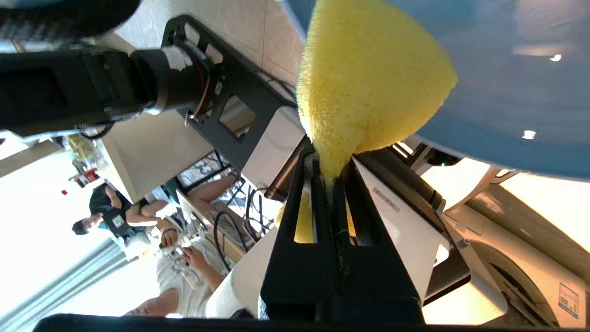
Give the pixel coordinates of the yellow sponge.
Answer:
(368, 79)

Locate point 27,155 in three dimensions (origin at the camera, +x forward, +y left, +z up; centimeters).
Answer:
(307.4, 279.6, 12.0)

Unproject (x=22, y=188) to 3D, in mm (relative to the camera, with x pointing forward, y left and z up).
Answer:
(3030, 2813, -228)

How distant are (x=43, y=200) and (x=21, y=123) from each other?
3.839 metres

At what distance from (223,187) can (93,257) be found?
8.709 feet

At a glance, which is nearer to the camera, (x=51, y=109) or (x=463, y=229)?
(x=51, y=109)

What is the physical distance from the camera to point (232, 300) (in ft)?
0.651

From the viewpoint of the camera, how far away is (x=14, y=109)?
0.272 metres

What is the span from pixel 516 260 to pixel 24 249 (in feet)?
14.295

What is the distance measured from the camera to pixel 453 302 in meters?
0.369

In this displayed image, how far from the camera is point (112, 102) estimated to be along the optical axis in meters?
0.340

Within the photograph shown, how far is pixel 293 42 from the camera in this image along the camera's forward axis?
1.374 metres

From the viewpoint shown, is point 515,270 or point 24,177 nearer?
point 515,270

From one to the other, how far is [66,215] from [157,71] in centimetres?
394.5

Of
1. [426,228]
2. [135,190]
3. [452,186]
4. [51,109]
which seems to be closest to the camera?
[51,109]

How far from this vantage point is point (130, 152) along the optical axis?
166.7 cm

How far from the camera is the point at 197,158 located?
5.903 ft

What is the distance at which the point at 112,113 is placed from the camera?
1.133ft
